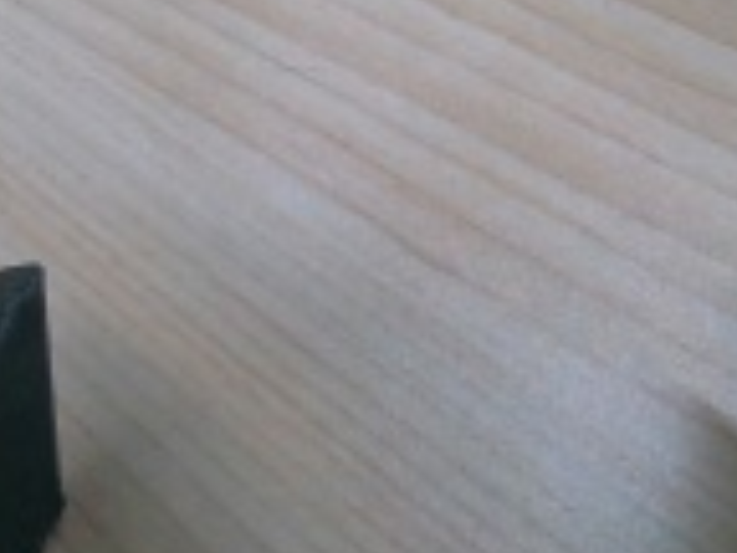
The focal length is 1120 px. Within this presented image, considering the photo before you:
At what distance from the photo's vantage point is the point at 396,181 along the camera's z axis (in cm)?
12.3

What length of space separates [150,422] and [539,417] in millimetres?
38

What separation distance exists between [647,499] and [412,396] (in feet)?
0.08

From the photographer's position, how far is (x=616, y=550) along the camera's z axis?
0.10 m

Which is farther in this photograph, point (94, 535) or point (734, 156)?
point (734, 156)

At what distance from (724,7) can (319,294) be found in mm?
63

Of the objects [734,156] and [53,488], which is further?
[734,156]

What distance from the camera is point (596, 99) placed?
130 mm

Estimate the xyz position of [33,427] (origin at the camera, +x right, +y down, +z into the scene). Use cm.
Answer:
(-2.5, 1.1, 8.4)

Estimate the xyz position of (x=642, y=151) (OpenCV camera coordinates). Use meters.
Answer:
(0.031, -0.014, 0.126)

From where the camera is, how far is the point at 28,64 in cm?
12.9

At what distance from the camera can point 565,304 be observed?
0.12 m

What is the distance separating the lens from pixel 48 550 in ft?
0.34

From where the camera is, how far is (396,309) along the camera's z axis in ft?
0.38

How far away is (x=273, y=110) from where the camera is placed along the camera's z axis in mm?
127

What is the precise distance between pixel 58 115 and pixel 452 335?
0.170ft

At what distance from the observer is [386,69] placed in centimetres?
13.1

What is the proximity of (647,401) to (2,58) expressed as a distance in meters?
0.08

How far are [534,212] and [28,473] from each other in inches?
2.48

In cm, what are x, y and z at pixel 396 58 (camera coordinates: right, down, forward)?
(0.3, -2.6, 13.2)
